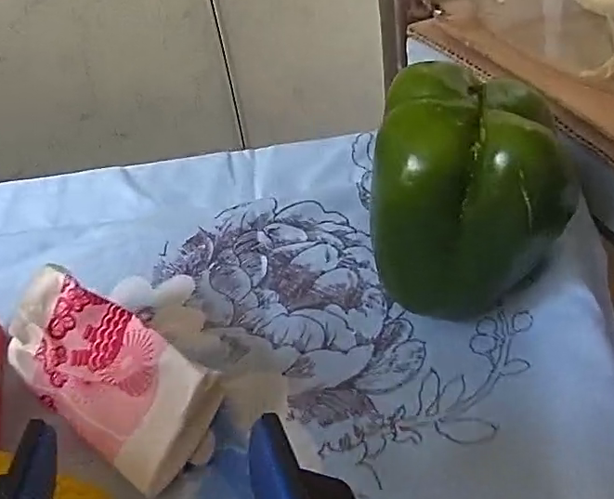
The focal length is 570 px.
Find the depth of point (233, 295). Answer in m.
0.238
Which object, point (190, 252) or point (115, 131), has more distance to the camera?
point (115, 131)
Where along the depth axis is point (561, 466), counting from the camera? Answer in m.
0.170
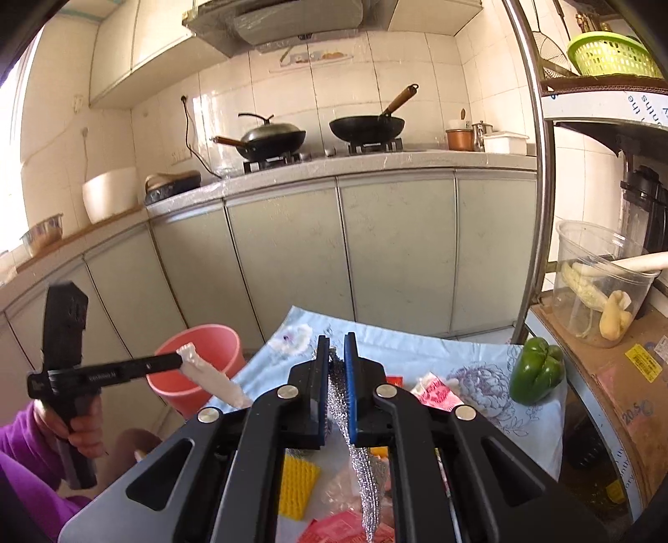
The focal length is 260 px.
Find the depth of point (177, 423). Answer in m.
0.764
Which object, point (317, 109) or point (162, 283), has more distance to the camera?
point (317, 109)
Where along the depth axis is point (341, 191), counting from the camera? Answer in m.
0.781
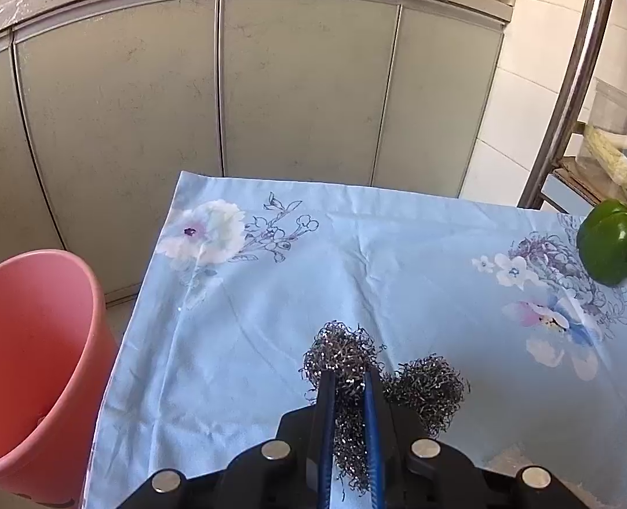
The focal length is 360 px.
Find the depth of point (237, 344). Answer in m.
0.225
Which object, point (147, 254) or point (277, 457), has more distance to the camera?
point (147, 254)
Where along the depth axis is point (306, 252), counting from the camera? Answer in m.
0.295
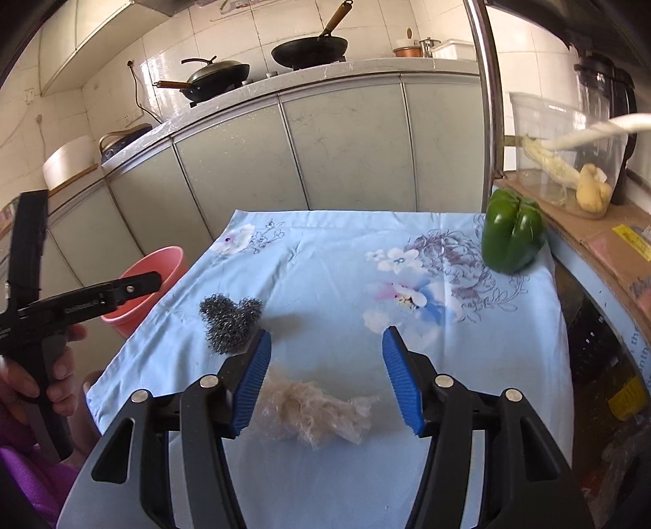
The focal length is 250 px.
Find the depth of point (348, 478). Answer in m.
0.125
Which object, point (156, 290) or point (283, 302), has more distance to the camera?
point (283, 302)
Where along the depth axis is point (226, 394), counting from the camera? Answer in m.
0.071
